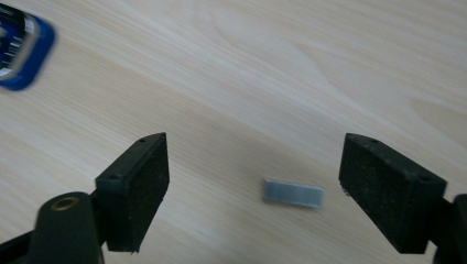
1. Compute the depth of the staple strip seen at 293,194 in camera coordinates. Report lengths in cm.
14.7 cm
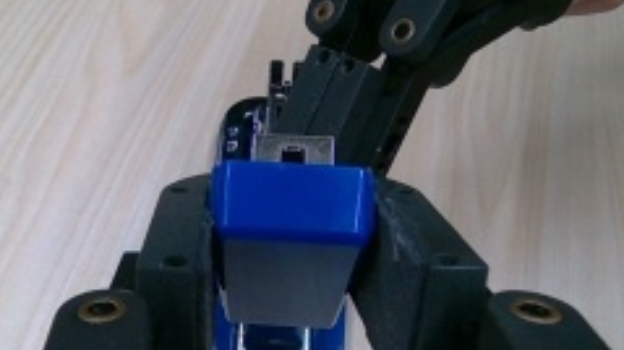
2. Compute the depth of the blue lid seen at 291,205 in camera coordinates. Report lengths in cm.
8.7 cm
